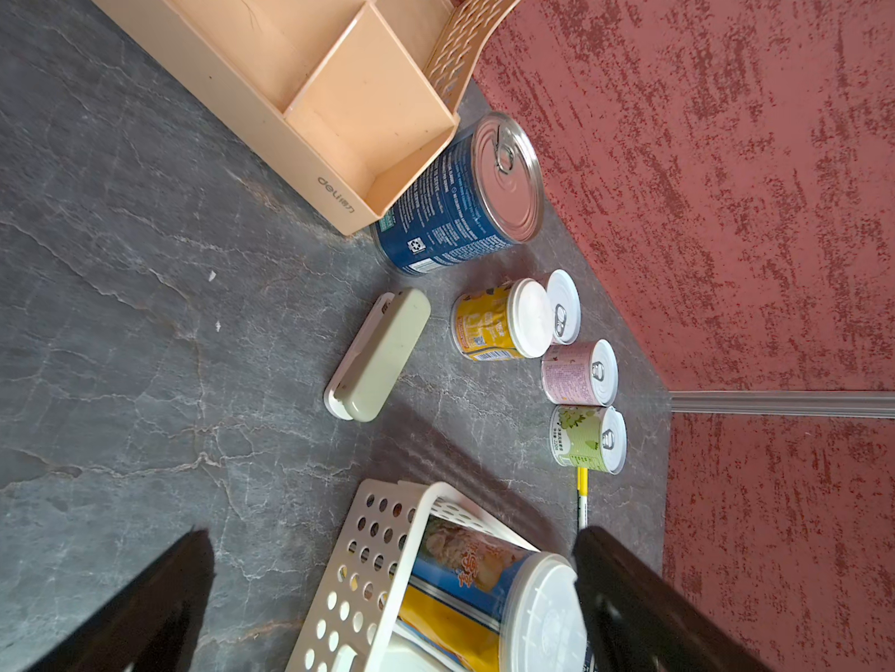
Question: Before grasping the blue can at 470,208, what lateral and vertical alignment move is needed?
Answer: 5cm right and 4cm up.

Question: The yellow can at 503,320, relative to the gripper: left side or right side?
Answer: Right.

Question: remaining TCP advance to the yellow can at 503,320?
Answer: 23cm.

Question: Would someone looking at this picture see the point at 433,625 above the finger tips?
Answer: No.

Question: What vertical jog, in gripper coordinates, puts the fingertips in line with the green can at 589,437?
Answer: 21cm down.

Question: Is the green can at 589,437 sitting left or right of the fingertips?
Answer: Right.

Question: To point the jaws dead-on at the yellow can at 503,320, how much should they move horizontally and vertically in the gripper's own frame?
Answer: 10cm right and 5cm down.

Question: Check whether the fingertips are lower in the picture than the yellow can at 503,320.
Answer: Yes.

